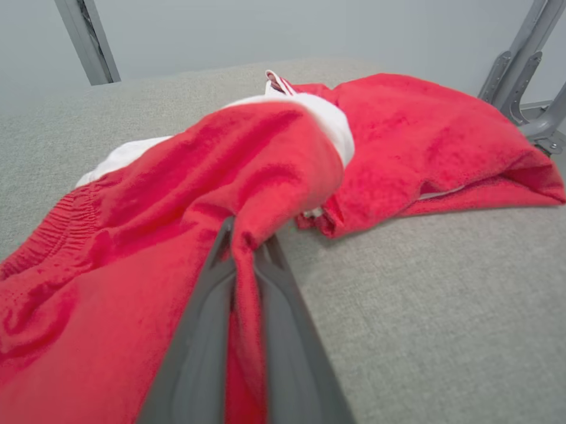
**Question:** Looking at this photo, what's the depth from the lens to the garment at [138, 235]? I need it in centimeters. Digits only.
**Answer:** 13.9

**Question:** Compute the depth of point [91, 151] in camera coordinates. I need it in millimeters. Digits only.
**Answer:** 204

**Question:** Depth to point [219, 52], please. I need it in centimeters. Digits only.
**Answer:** 64.2

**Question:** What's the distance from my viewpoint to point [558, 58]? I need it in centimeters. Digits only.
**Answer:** 90.2

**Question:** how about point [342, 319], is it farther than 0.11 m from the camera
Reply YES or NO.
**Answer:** YES

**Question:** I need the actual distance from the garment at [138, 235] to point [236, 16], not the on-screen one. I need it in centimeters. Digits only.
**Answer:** 63.4

